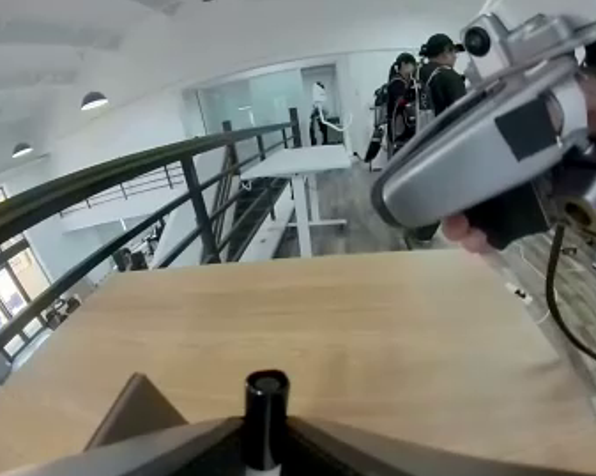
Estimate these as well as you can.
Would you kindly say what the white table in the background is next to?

The white table is next to the dark railing.

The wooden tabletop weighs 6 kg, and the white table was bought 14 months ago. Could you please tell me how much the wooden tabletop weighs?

6 kg

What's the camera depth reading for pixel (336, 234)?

233.8 cm

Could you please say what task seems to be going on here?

Handling a dark pen-like object with a gripper

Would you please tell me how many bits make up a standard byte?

Eight bits

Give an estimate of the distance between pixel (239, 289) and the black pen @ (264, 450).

35.1 cm

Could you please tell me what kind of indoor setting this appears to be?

An office-like room with railings

